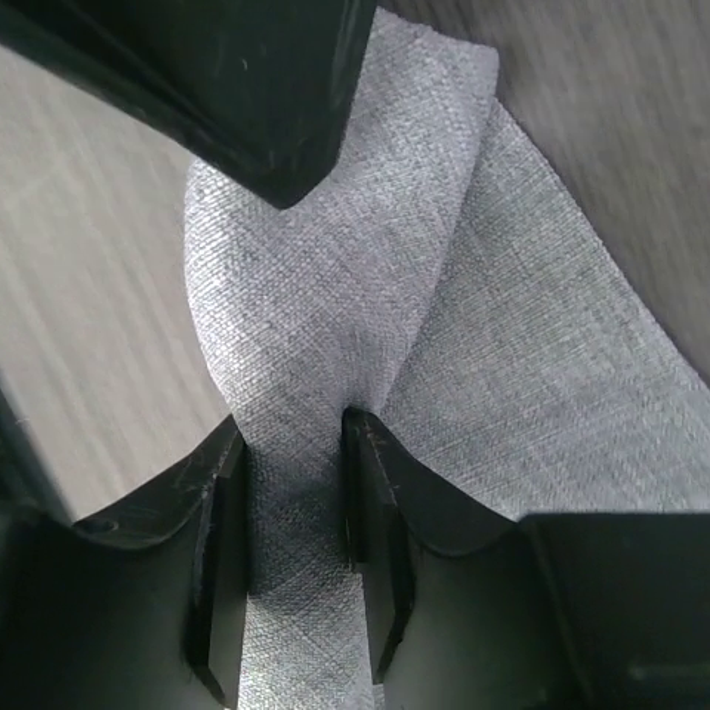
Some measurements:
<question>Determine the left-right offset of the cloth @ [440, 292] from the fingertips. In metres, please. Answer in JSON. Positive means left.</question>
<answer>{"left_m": -0.031}</answer>
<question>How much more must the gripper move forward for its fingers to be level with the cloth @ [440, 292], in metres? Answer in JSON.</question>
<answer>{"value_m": 0.015}</answer>
